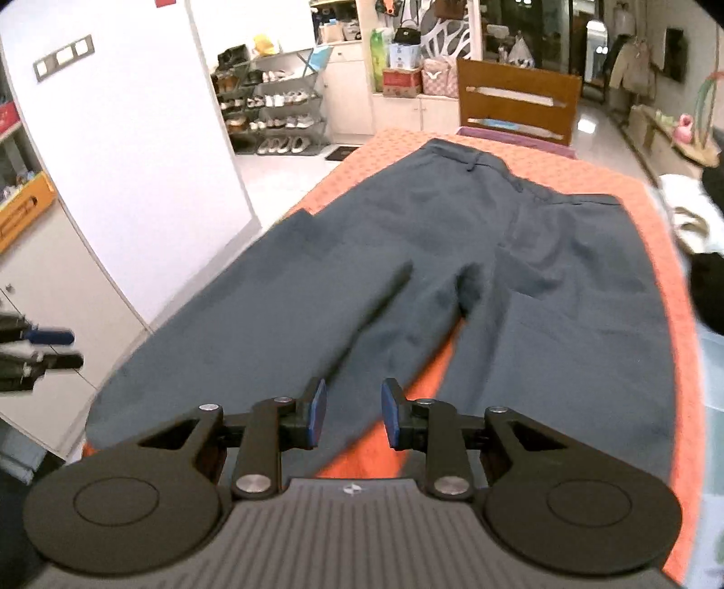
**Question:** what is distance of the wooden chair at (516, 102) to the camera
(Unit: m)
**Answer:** 0.88 meters

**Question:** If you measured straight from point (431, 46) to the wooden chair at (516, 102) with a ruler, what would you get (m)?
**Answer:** 1.67 meters

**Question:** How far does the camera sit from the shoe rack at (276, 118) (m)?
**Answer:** 2.61 meters

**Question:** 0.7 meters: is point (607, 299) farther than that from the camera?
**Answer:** no

